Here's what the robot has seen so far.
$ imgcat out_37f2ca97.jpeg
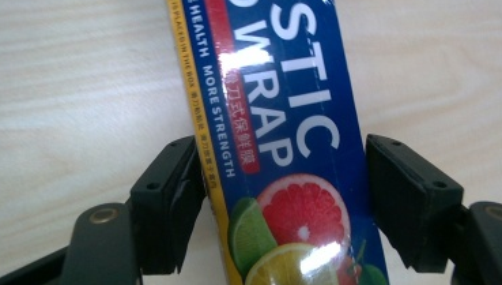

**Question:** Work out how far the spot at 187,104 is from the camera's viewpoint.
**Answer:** ~13.2 cm

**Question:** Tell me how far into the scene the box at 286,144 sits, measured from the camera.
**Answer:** ~8.4 cm

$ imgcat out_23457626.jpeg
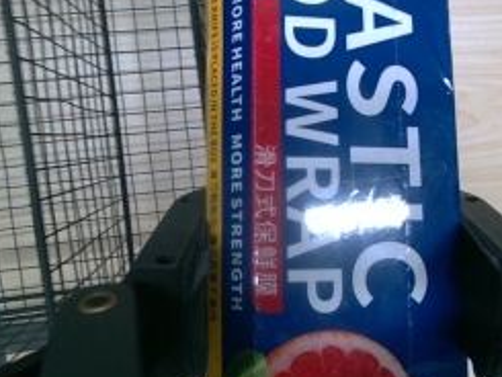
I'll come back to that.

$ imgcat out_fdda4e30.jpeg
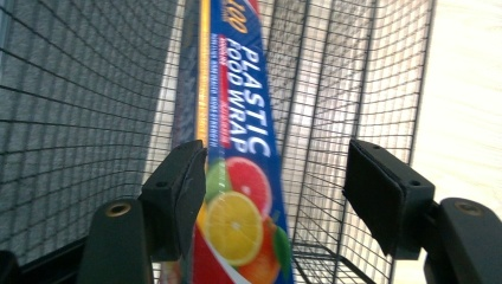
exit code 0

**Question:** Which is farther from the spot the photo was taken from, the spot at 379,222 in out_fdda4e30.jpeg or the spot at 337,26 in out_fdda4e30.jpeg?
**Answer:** the spot at 337,26 in out_fdda4e30.jpeg

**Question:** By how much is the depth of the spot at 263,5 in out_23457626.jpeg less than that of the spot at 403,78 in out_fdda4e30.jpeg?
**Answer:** 26.2 cm

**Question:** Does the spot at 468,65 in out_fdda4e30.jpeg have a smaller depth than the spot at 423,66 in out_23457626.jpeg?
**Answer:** nope

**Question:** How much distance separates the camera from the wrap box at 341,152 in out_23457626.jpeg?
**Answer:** ~8.5 cm

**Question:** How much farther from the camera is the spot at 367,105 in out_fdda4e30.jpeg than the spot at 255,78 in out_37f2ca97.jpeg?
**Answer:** 26.0 cm

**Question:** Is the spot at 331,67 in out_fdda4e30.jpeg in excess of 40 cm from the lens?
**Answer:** nope

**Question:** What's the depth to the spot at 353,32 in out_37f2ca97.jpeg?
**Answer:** ~14.3 cm

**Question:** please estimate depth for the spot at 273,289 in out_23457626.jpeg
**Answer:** ~8.0 cm

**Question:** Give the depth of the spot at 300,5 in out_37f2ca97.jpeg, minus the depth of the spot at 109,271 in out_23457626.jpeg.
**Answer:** -25.2 cm

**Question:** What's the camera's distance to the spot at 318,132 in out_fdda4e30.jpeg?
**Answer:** ~33.4 cm

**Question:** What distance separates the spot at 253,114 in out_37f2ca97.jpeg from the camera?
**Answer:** ~8.3 cm

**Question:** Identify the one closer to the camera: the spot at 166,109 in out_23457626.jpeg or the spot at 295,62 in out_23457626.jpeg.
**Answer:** the spot at 295,62 in out_23457626.jpeg

